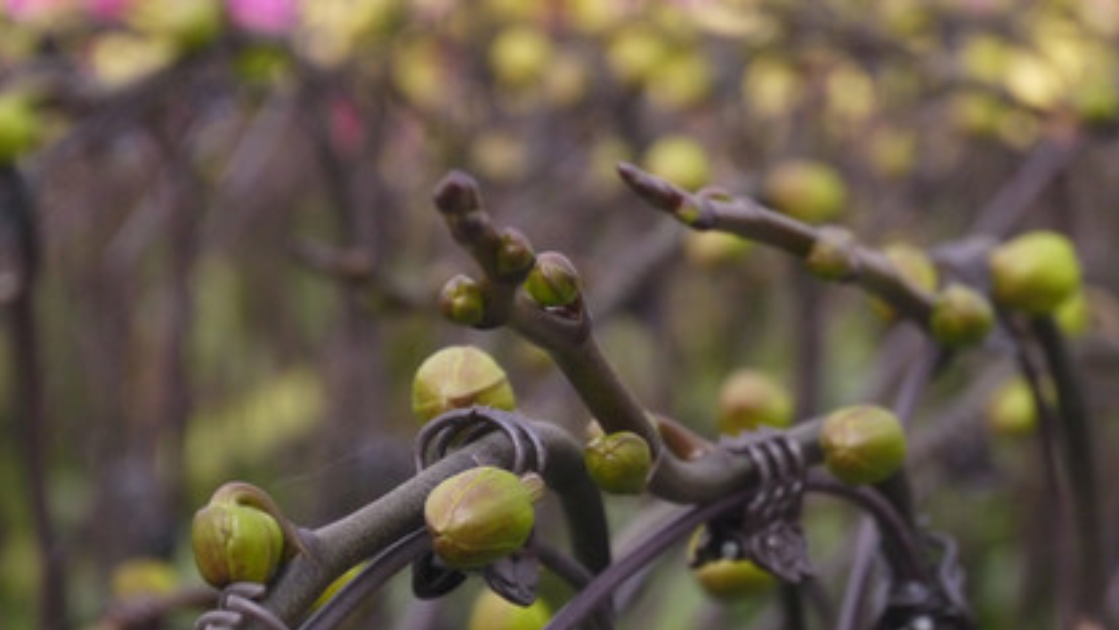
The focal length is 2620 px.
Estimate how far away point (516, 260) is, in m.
0.30
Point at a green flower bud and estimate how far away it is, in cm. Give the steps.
Location: (482, 516)
Endpoints: (431, 537), (540, 487)
Size in the image = √((540 - 431)² + (537 - 487)²) = 120 px
Real size ≈ 1.4 cm
Depth = focal length · real size / size in the image = 2620 · 1.4 / 120 = 30.6 cm
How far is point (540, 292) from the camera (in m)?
0.32
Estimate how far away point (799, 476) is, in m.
0.36
